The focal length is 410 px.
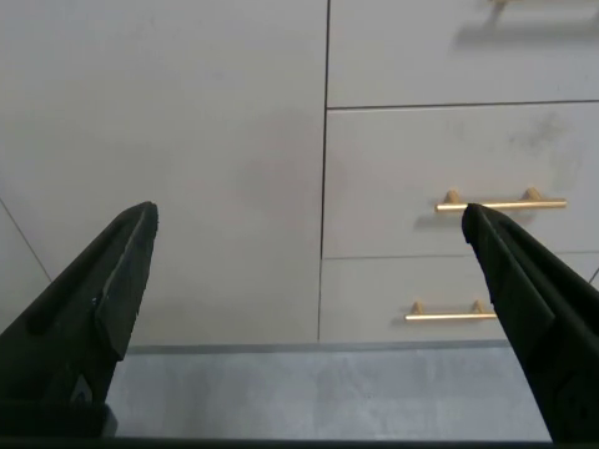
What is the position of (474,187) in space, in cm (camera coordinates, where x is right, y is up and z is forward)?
(18.8, 4.0, 44.6)

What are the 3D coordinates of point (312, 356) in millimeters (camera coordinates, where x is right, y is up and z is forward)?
(24, -248, 769)

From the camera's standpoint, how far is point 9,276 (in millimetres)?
522

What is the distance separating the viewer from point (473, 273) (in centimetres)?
54.3

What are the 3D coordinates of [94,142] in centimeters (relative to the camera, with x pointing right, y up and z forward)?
(-20.3, 8.1, 39.2)

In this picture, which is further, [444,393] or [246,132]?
[444,393]

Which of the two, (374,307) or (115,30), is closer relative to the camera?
(115,30)

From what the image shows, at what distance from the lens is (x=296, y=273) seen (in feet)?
1.73

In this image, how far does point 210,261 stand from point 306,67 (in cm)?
26.6

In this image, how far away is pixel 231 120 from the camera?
38.0 centimetres

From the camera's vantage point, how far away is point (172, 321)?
1.948 ft

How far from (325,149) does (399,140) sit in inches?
2.88

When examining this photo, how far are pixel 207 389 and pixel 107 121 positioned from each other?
0.55 m

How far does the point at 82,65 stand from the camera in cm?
34.1

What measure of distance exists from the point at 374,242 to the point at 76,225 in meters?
0.35

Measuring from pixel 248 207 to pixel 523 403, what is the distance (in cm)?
59.9

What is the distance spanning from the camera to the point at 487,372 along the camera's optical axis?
728 millimetres

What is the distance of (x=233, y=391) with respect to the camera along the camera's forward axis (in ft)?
2.48

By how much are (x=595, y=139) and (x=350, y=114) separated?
0.25m

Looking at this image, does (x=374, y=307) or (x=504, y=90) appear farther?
(x=374, y=307)

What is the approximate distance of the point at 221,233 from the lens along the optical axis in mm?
475
